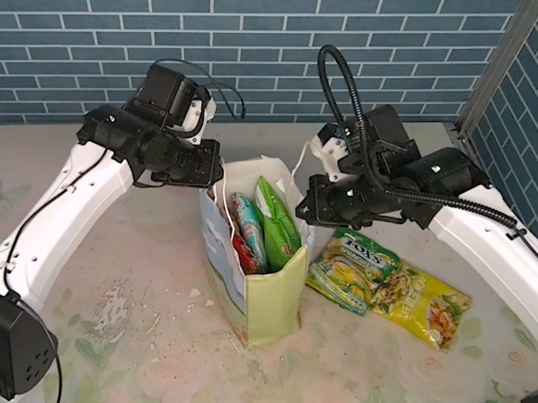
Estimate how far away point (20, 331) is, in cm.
44.8
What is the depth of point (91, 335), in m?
0.901
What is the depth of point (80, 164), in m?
0.529
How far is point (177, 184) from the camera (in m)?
0.719
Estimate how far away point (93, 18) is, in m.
1.042
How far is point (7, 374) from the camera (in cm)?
47.1
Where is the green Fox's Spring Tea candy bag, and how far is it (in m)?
(347, 274), 0.940 m
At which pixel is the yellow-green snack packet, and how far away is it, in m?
(407, 296), 0.913 m
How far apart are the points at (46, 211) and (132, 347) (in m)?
0.476
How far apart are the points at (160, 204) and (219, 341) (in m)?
0.320
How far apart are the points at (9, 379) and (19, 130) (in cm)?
87.7
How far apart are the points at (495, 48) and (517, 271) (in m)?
0.810
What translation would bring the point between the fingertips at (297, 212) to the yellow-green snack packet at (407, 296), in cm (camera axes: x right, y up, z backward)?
22.5, -16.4, -13.7
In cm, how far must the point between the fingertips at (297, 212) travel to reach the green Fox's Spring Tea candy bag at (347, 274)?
24.3
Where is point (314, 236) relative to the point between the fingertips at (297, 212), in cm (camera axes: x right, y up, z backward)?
1.6, -3.2, 4.8
